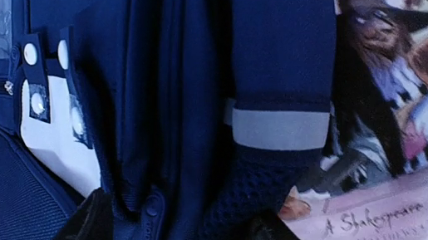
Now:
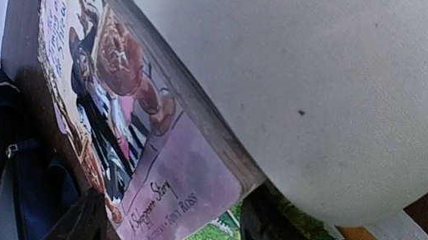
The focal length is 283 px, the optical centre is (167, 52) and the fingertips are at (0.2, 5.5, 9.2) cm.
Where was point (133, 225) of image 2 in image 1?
[334, 226]
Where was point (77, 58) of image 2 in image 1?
[362, 17]
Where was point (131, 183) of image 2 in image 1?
[388, 183]
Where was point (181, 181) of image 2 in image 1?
out of view
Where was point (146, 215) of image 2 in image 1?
[388, 219]
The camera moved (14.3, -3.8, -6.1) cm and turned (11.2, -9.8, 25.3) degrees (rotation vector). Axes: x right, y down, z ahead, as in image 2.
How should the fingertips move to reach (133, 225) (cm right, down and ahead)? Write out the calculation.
In image 1: (334, 226)
Lens distortion: too large to triangulate
Depth by eye ≈ 12.7 cm
Right of the camera ≈ -1.8 cm
Down from the camera ≈ 9.0 cm
From the fingertips = (right, down, depth) - fingertips = (-1.8, 9.0, 12.7) - (0.2, 5.5, 9.2) = (-2.0, 3.5, 3.5) cm
Is that point where the fingertips would close? no
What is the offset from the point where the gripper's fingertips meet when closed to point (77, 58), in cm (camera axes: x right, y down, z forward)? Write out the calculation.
In image 1: (362, 17)
Lens distortion: too large to triangulate
Depth by eye ≈ 15.1 cm
Right of the camera ≈ -5.0 cm
Down from the camera ≈ 0.3 cm
From the fingertips = (right, down, depth) - fingertips = (-5.0, 0.3, 15.1) - (0.2, 5.5, 9.2) = (-5.2, -5.2, 5.9) cm
Is that point where the fingertips would close? no
